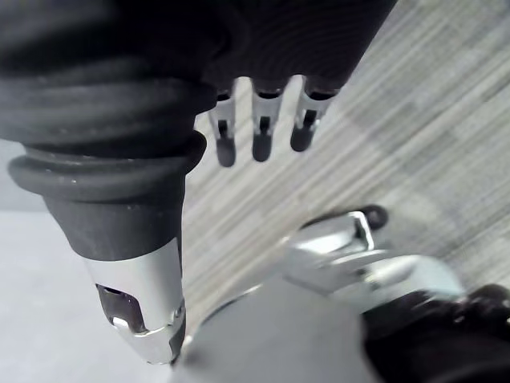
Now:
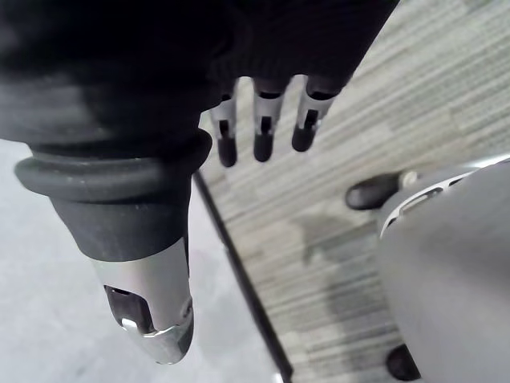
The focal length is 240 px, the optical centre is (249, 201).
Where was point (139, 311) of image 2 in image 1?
on the gripper
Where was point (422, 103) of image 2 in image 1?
[280, 192]
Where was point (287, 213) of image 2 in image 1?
[205, 296]
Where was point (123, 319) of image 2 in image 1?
on the gripper
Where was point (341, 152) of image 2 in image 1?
[233, 237]
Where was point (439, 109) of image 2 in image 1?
[292, 195]
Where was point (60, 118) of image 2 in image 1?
on the gripper
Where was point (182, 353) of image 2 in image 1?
on the gripper
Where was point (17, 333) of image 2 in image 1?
out of view
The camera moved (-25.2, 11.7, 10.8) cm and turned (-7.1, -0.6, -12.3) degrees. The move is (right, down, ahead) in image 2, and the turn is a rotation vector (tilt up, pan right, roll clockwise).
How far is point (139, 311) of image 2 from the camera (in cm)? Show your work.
Match in image 1: it moves with the camera, so can't triangulate
Depth: about 6.3 cm
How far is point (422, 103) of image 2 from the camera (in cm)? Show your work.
Match in image 1: (280, 192)
Lens distortion: small
Without the rotation = (280, 192) rotated by (7.1, 0.6, 12.3) degrees = (287, 169)
Disparity in x = 287 - 422 = -135 px
Pixels from centre = 287 - 249 = 38 px
Depth = (focal length * move right - pixels from centre * move ahead) / disparity = (240 * (-25.2) - 38 * 10.8) / (-135) = (-6048 - 410.4) / (-135) = -6458.4 / (-135) = 47.8 cm
